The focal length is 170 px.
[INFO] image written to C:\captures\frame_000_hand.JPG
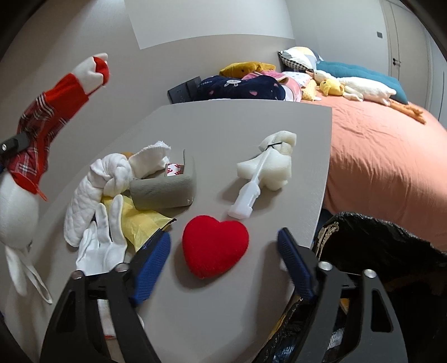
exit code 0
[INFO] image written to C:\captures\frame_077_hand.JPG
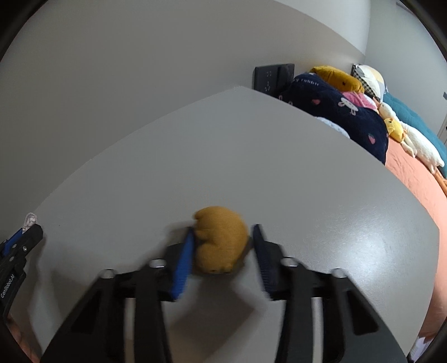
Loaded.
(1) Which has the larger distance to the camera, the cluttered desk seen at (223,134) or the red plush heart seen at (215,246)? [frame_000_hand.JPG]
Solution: Between the cluttered desk seen at (223,134) and the red plush heart seen at (215,246), the greater distance from the camera belongs to the cluttered desk.
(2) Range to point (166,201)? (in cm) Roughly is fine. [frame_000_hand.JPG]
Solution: The photo places point (166,201) at a depth of 15 cm.
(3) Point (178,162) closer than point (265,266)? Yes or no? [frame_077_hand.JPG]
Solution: No.
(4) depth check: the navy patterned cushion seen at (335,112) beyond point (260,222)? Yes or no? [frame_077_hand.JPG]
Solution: Yes.
